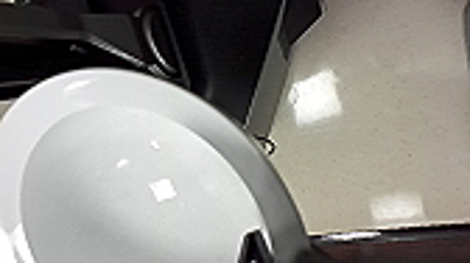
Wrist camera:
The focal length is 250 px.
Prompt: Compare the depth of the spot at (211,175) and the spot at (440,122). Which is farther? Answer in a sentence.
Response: In this photo, of the spot at (211,175) and the spot at (440,122), the more distant one is the spot at (440,122).

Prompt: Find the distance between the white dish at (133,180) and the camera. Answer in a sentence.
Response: Measured from the camera, the white dish at (133,180) is 15.8 cm away.

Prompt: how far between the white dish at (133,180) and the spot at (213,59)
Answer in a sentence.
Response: In the real scene, the white dish at (133,180) and the spot at (213,59) are separated by 31.7 cm, point to point.

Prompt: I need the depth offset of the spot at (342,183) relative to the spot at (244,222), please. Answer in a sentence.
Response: Compared with the spot at (244,222), the spot at (342,183) is farther from the lens by 61.8 cm.

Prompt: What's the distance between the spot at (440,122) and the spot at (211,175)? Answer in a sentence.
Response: The distance separating the spot at (440,122) and the spot at (211,175) is roughly 73.3 cm.

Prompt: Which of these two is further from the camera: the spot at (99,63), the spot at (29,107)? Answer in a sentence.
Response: Of the spot at (99,63) and the spot at (29,107), the one with the larger depth is the spot at (99,63).

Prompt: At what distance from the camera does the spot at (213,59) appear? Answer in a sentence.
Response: Judging by eye, the spot at (213,59) is 43.4 cm from the camera.

